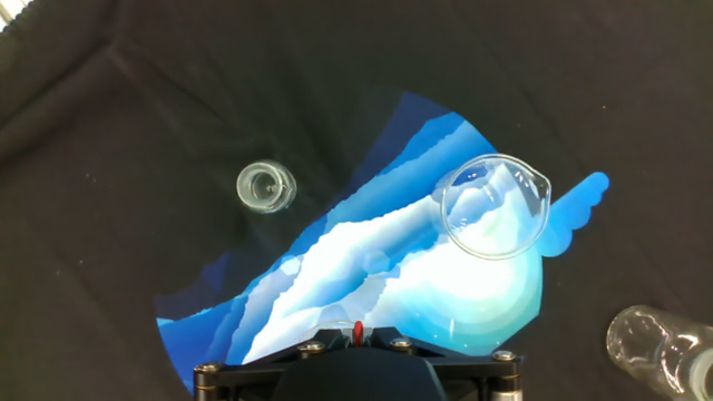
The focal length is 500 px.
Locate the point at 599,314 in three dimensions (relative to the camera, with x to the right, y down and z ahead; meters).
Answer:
(0.228, 0.102, 0.482)

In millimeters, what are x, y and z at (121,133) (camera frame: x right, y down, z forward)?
(-222, -69, 470)

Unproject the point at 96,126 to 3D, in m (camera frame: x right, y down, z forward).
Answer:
(-0.245, -0.075, 0.468)

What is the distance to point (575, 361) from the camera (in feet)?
1.583

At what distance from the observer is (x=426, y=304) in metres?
0.479

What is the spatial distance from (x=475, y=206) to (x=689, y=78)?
0.238m

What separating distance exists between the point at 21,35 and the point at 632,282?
0.619 metres

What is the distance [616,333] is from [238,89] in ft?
1.395

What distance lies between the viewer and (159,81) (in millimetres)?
469

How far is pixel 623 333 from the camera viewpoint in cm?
47.8

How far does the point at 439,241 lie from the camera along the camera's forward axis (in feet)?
1.568

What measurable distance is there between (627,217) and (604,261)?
0.047 meters

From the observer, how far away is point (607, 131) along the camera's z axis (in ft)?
1.575

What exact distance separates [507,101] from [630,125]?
0.390 feet

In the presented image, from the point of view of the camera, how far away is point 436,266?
18.83 inches

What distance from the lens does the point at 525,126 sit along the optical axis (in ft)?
1.571

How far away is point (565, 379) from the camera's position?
0.483 meters

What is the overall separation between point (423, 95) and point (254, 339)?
0.281 meters
